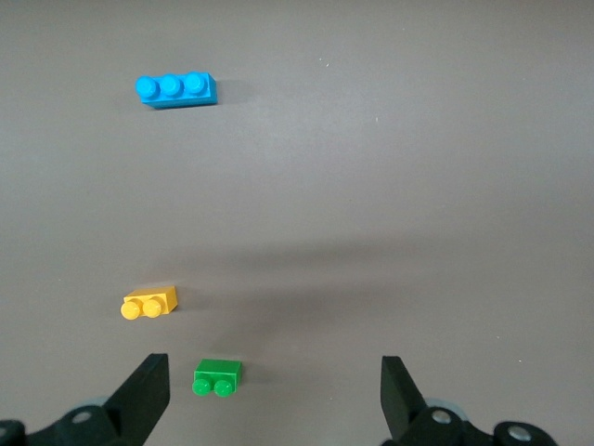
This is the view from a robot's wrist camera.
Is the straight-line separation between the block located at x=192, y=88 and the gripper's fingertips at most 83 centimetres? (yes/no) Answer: yes
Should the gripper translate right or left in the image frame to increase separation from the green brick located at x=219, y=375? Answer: right
